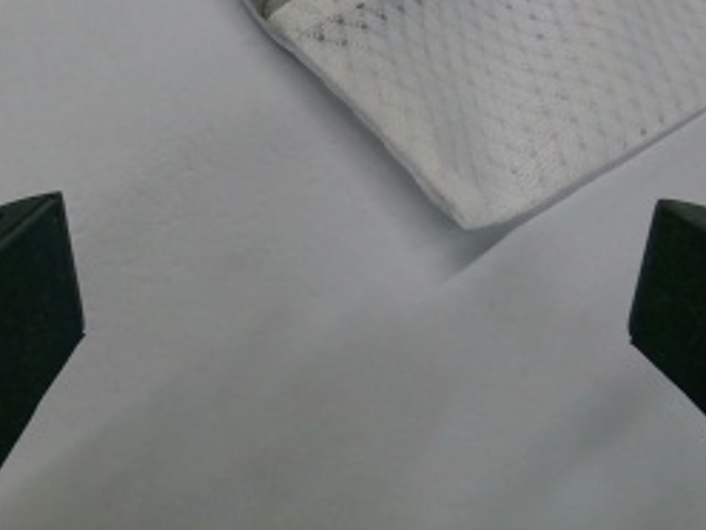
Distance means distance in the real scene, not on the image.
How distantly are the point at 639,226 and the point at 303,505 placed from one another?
102 mm

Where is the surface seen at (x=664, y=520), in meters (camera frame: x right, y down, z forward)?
(0.060, 0.049, 0.125)

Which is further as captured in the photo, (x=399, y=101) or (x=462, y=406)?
(x=399, y=101)

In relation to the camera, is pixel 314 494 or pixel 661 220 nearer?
pixel 661 220

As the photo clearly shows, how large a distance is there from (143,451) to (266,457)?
2.5 centimetres

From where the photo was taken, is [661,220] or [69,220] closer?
[661,220]

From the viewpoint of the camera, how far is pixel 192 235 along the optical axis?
0.145 metres

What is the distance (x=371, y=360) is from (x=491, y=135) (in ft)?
0.220

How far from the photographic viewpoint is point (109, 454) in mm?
123

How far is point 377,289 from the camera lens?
14.2 cm

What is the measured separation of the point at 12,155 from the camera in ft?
0.500

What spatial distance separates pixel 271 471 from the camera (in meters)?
0.125

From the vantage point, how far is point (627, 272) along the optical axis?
14.8 centimetres

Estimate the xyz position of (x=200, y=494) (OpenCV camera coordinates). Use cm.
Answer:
(-3.0, 4.5, 12.2)

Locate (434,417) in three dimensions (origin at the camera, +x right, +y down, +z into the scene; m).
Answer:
(0.016, 0.031, 0.131)

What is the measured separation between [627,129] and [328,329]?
0.311 ft

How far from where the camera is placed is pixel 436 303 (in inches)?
5.56

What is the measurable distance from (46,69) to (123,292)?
0.074 m

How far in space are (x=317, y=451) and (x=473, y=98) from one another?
0.322ft

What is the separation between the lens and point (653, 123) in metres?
0.165

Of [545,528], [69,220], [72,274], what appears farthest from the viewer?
[69,220]

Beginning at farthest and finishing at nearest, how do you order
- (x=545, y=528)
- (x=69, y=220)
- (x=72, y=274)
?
(x=69, y=220)
(x=545, y=528)
(x=72, y=274)

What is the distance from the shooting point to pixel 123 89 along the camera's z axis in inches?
6.43
